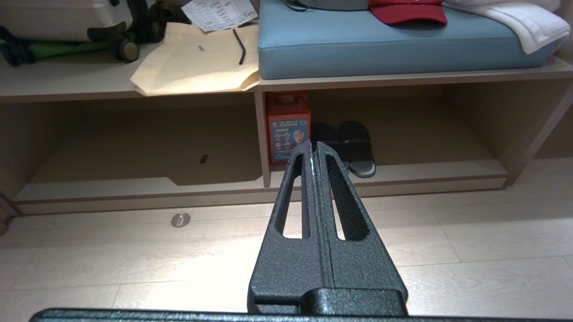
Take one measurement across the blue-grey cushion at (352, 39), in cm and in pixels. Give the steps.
Real size ≈ 60.4 cm
Edge pixels: (259, 39), (518, 39)
Size in the image = 518 - 259 = 259 px
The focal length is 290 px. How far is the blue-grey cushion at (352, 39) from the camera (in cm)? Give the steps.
Distance = focal length * real size / size in the image = 290 * 60.4 / 259 = 67.6 cm
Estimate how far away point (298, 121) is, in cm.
89.2
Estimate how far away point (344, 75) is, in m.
0.71
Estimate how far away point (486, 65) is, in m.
0.71
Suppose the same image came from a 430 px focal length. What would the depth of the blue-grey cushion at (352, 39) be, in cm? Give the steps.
Distance = focal length * real size / size in the image = 430 * 60.4 / 259 = 100.3 cm
